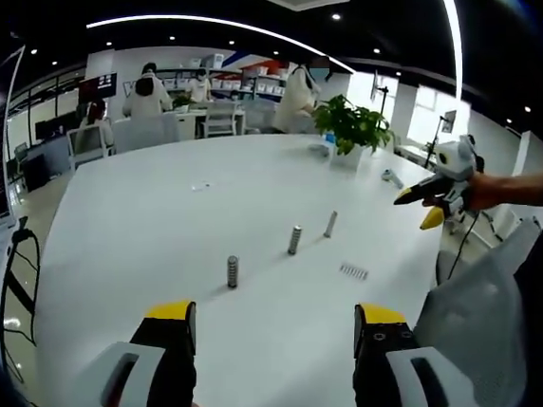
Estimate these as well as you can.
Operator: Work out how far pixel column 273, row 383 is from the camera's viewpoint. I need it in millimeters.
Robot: Roughly 155 mm.
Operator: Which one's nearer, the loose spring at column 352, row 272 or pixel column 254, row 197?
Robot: The loose spring at column 352, row 272.
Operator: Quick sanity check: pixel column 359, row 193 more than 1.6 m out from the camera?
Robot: No.
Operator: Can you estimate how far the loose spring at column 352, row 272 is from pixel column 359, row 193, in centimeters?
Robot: Roughly 39.8 cm.
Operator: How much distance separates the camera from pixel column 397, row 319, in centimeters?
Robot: Roughly 7.4 cm.
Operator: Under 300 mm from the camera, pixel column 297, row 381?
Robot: Yes.
